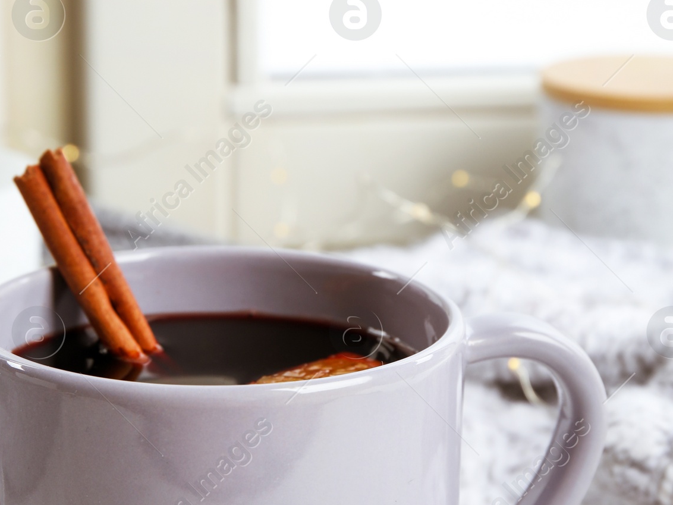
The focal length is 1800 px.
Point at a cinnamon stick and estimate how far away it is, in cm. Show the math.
Location: (96, 245)
Opposite edges: (46, 150), (151, 353)
Apparent span = sqrt((151 - 46)**2 + (353 - 150)**2) = 229 px
True span ~ 4.8 cm
Distance = focal length * true span / apparent span = 1800 * 4.8 / 229 = 37.7 cm
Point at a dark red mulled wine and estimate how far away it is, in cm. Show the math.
Location: (223, 350)
Opposite edges: (17, 355), (408, 347)
Apparent span = sqrt((408 - 17)**2 + (355 - 347)**2) = 391 px
True span ~ 8.1 cm
Distance = focal length * true span / apparent span = 1800 * 8.1 / 391 = 37.3 cm
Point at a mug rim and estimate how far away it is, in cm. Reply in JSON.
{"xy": [203, 389], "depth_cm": 31.1}
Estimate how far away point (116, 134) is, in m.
0.612
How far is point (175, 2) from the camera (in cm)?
60.2
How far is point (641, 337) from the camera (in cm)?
45.3
